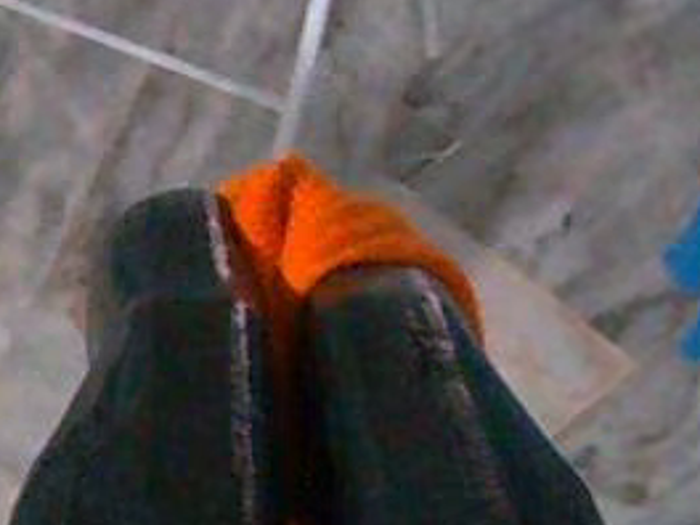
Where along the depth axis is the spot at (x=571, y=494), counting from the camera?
Approximately 2.7 inches.
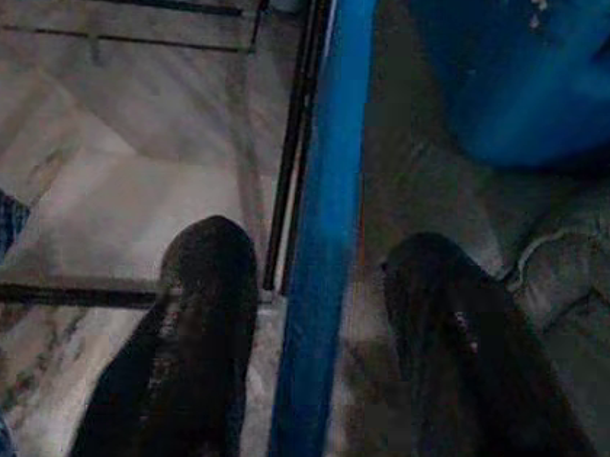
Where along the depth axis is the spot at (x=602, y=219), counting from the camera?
Approximately 16.7 inches.
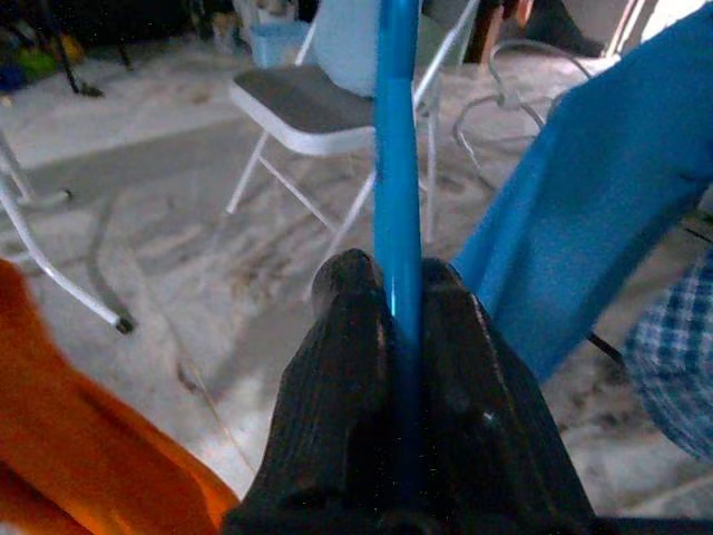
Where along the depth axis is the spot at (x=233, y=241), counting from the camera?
Approximately 45.6 inches.
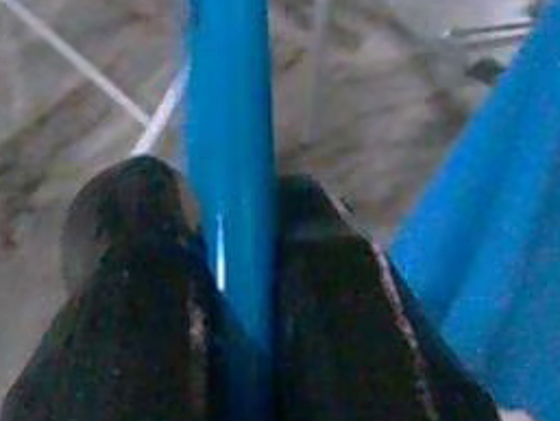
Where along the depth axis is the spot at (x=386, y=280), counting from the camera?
Approximately 3.0 inches.
